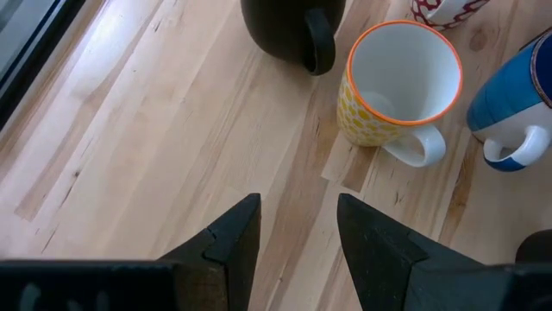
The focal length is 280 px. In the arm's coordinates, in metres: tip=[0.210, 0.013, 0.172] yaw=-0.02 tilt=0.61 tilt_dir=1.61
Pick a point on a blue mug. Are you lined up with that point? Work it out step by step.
Blue mug: pixel (511, 108)
Spot straight below the gripper: (297, 223)
Offset right in the image ~ 0.177 m
Offset up in the image ~ 0.088 m
Image right, in the arm's axes = (cos(yaw), sin(yaw)) = (cos(-0.02), sin(-0.02)) = (1.000, -0.020)
Image up, in the arm's axes = (-sin(yaw), cos(yaw)) = (0.020, 1.000)
Move = offset right * image right + offset up * image up = 0.177 * (1.000, -0.020) + 0.088 * (0.020, 1.000) = (0.179, 0.084) m
Goal = tip + move = (0.210, 0.013) + (0.179, 0.084) = (0.389, 0.097) m
Distance to move = sqrt(0.179**2 + 0.084**2) = 0.198 m
Lined up (within 0.02 m)? 0.198 >= 0.02, so no
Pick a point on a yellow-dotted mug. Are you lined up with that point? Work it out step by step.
Yellow-dotted mug: pixel (401, 82)
Spot straight below the gripper: (297, 223)
Offset right in the image ~ 0.102 m
Offset up in the image ~ 0.129 m
Image right, in the arm's axes = (cos(yaw), sin(yaw)) = (cos(-0.02), sin(-0.02)) = (1.000, -0.020)
Image up, in the arm's axes = (-sin(yaw), cos(yaw)) = (0.020, 1.000)
Move = offset right * image right + offset up * image up = 0.102 * (1.000, -0.020) + 0.129 * (0.020, 1.000) = (0.105, 0.127) m
Goal = tip + move = (0.210, 0.013) + (0.105, 0.127) = (0.315, 0.140) m
Distance to move = sqrt(0.105**2 + 0.127**2) = 0.165 m
Lined up (within 0.02 m)? 0.165 >= 0.02, so no
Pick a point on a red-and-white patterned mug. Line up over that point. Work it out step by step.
Red-and-white patterned mug: pixel (442, 13)
Spot straight below the gripper: (297, 223)
Offset right in the image ~ 0.147 m
Offset up in the image ~ 0.199 m
Image right, in the arm's axes = (cos(yaw), sin(yaw)) = (cos(-0.02), sin(-0.02)) = (1.000, -0.020)
Image up, in the arm's axes = (-sin(yaw), cos(yaw)) = (0.020, 1.000)
Move = offset right * image right + offset up * image up = 0.147 * (1.000, -0.020) + 0.199 * (0.020, 1.000) = (0.151, 0.196) m
Goal = tip + move = (0.210, 0.013) + (0.151, 0.196) = (0.361, 0.209) m
Distance to move = sqrt(0.151**2 + 0.196**2) = 0.247 m
Lined up before moving (within 0.02 m)? 0.247 >= 0.02, so no
